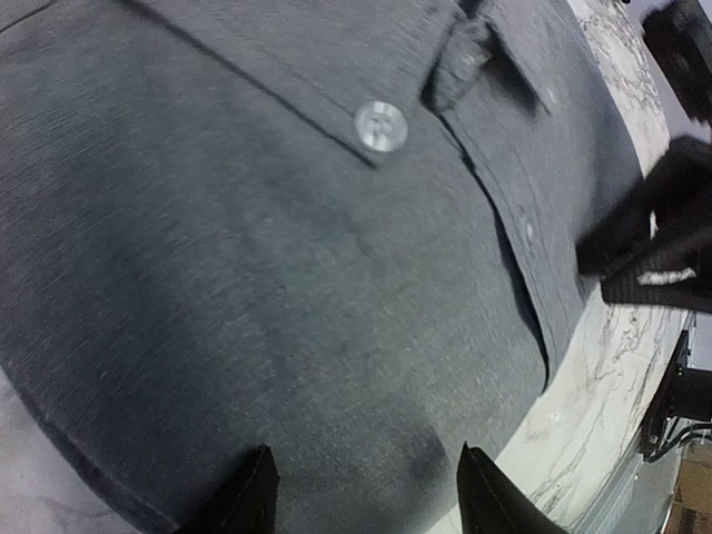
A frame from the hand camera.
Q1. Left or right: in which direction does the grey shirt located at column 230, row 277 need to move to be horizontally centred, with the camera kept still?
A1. right

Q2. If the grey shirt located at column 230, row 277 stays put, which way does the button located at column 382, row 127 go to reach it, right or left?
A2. left

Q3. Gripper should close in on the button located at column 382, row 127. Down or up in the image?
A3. up

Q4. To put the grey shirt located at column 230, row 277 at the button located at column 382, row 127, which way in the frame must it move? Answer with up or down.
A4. up

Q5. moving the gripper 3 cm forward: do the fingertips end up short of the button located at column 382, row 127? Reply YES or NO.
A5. YES

